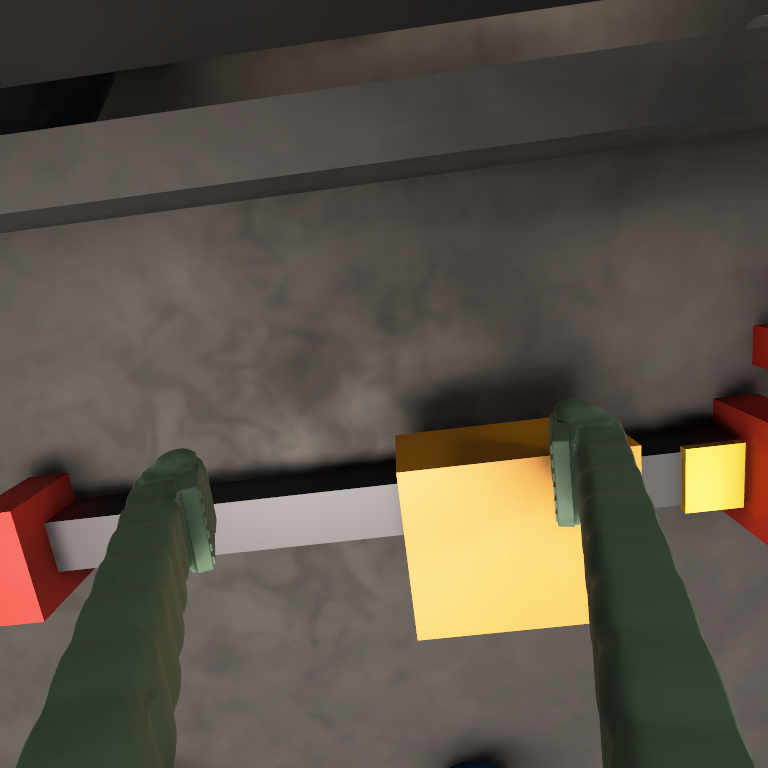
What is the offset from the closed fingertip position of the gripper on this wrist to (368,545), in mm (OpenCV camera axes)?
(-8, 62, 98)

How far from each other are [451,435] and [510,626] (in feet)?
0.301

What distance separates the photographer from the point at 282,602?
339 mm

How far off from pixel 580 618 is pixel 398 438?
118mm

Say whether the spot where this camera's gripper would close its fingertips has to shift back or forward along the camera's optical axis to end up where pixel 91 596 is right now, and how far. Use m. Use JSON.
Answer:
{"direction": "back", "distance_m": 0.102}

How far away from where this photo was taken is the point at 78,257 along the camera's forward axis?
0.292 m

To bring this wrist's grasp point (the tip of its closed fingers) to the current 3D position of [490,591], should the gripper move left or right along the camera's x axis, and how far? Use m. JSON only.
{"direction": "right", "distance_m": 0.050}

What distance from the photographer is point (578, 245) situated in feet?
0.941

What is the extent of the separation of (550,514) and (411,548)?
0.063 m

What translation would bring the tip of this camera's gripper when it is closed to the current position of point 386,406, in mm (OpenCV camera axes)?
(3, -23, 78)

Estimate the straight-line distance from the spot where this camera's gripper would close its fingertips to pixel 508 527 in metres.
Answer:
0.063

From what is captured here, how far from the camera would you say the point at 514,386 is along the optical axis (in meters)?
0.305

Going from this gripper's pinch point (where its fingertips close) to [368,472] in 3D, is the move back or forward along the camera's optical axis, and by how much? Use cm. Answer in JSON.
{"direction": "forward", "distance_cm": 7.6}

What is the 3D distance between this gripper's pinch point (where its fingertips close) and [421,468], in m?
0.018

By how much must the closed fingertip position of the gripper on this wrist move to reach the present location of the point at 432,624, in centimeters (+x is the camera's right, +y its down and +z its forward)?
(2.4, 7.5, 1.8)

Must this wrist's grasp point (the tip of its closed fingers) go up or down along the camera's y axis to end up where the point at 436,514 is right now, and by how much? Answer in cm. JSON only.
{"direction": "down", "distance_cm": 2.1}

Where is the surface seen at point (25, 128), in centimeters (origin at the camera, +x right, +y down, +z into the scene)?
(-42.3, -30.1, 63.8)

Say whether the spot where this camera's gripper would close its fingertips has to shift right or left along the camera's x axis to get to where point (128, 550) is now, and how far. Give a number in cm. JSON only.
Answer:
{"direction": "left", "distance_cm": 7.0}

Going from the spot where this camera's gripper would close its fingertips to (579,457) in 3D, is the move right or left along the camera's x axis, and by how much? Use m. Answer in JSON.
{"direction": "right", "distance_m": 0.067}

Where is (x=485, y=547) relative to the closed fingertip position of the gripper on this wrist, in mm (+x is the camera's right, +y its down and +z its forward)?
(47, 36, 9)
